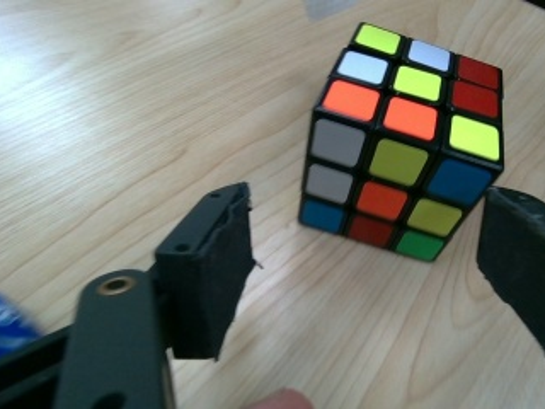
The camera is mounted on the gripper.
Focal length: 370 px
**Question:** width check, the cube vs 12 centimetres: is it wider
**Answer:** Nope.

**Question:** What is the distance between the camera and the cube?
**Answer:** 10.9 centimetres.

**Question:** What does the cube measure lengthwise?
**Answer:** 7.8 centimetres.

